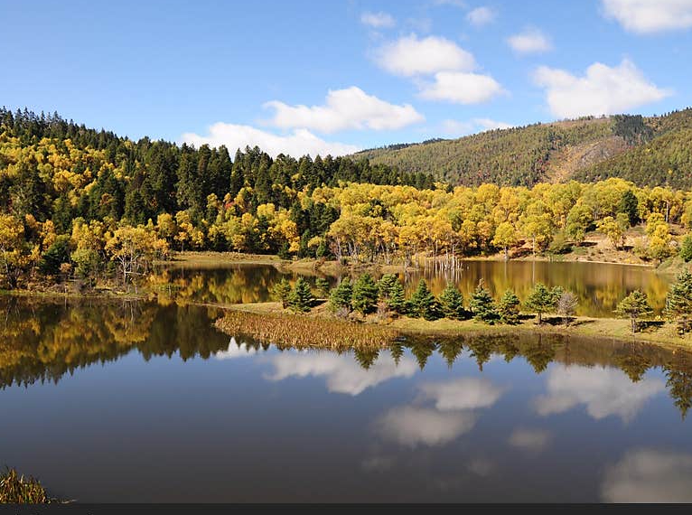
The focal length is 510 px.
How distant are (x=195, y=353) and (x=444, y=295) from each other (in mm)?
26915

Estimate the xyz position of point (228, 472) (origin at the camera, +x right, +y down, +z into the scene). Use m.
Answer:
(-5.49, 10.01, 23.60)

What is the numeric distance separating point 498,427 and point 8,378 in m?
35.3

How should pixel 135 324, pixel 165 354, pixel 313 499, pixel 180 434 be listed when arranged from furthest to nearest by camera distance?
1. pixel 135 324
2. pixel 165 354
3. pixel 180 434
4. pixel 313 499

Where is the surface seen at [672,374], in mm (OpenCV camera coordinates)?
(24646, 8857, 38360)

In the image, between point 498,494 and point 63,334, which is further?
point 63,334

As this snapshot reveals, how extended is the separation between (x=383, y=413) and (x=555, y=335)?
27.0m

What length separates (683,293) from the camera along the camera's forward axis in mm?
47278

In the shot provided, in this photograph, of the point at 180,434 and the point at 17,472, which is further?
the point at 180,434

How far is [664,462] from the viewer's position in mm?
24793

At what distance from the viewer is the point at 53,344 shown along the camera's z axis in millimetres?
48192

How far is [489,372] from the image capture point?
39.8 m

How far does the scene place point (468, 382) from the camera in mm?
37409

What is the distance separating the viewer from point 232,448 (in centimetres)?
2624

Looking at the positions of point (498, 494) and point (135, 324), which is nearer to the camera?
point (498, 494)

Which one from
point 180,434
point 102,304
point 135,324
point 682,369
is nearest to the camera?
point 180,434

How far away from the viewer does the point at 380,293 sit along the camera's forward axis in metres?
61.4

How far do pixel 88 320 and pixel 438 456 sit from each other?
49414 millimetres

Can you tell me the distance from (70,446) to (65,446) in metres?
0.24

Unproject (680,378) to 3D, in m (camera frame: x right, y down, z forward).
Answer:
(24.67, 8.92, 37.45)
